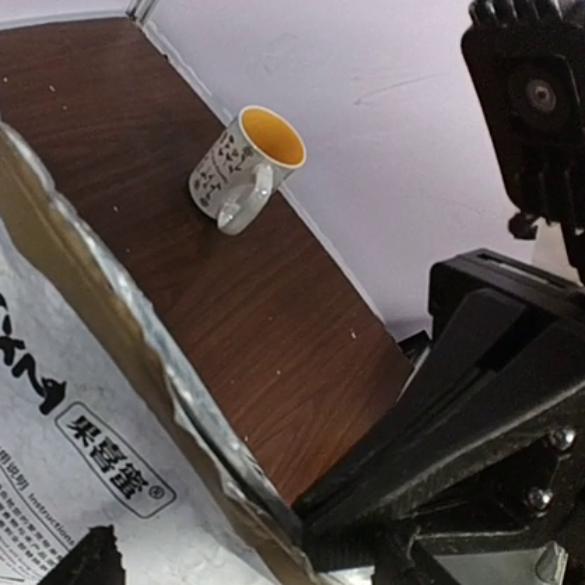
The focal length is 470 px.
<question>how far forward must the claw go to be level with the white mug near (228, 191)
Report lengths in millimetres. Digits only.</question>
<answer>440</answer>
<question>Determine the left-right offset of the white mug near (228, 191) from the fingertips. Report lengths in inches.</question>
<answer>0.8 left</answer>
